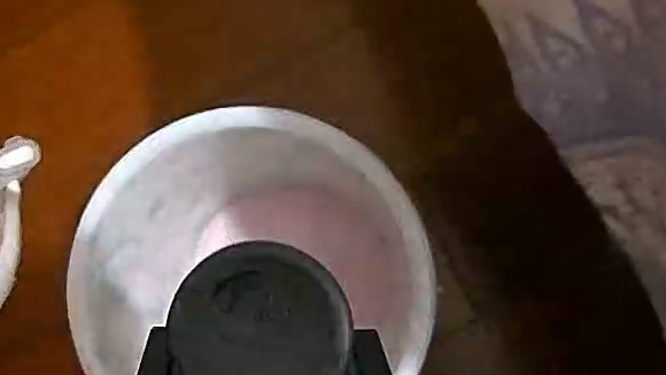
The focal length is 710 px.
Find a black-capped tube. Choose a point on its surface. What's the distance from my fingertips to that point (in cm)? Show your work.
Where the fingertips would meet: at (258, 374), depth ≈ 12.9 cm
Black-capped tube: at (261, 339), depth ≈ 11.1 cm
Ahead = object depth − fingertip depth = 11.1 − 12.9 = -1.8 cm
Right of the fingertips ≈ 0.0 cm
Down from the fingertips ≈ -1.1 cm
Distance = √(ahead² + right² + down²) = √((-1.8)² + 0.0² + (-1.1)²) = 2.1 cm
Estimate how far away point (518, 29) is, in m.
0.18
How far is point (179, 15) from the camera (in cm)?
57.1
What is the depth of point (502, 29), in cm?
18.8
